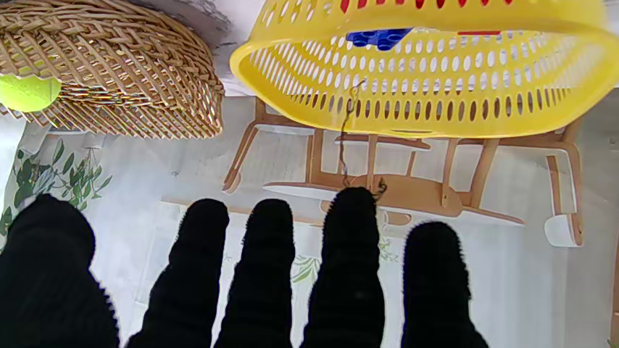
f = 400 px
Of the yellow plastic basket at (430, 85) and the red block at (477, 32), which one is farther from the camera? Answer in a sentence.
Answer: When the red block at (477, 32) and the yellow plastic basket at (430, 85) are compared by camera distance, the farther is the yellow plastic basket.
